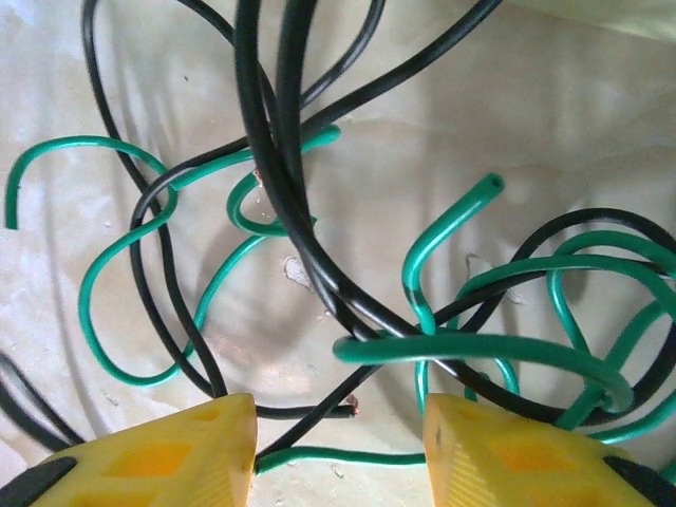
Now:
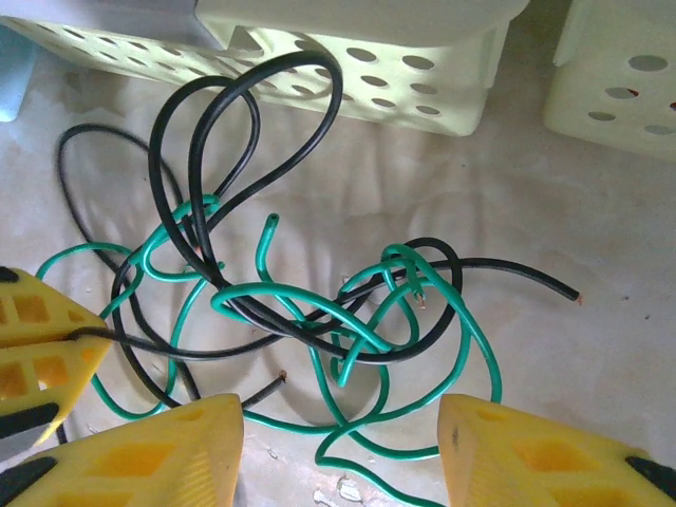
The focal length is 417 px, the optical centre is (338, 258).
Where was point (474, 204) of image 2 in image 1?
out of view
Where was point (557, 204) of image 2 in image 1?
out of view
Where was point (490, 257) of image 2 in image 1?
out of view
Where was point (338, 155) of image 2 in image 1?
[485, 68]
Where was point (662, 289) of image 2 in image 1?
out of view
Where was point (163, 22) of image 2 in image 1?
out of view
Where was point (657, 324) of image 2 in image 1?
out of view
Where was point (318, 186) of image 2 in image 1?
[446, 113]
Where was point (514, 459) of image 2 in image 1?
on the gripper
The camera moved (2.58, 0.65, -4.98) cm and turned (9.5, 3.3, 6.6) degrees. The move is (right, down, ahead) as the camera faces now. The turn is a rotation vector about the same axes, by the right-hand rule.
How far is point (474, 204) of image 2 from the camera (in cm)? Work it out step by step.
Same point in image 1: out of view, so can't triangulate
Depth by eye ≈ 14.6 cm
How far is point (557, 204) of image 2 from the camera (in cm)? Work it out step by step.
Same point in image 1: out of view, so can't triangulate
Depth by eye ≈ 13.9 cm
